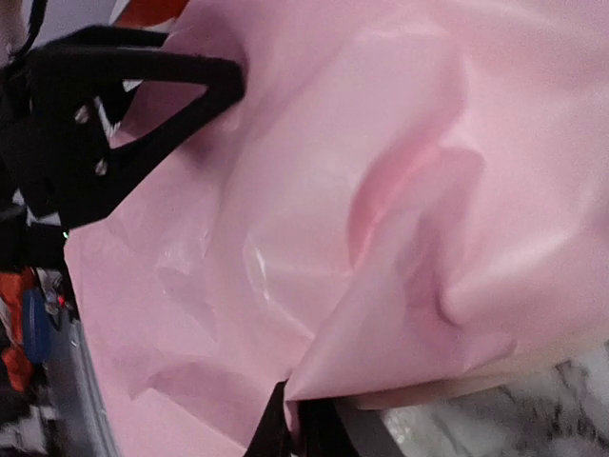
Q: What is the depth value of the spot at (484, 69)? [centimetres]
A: 7.2 cm
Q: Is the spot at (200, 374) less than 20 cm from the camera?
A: yes
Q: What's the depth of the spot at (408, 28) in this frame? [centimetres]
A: 8.3 cm
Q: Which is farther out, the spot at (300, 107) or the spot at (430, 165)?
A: the spot at (300, 107)
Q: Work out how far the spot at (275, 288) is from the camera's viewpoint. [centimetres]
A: 10.3 cm
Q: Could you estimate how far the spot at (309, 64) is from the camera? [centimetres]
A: 10.5 cm
